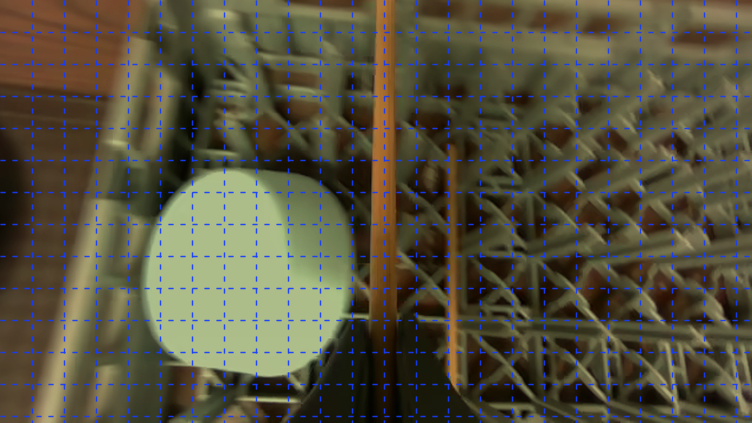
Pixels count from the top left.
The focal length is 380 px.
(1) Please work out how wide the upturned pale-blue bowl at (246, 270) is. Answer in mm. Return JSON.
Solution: {"estimate_mm": 113}
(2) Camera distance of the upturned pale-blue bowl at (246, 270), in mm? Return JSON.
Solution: {"estimate_mm": 168}
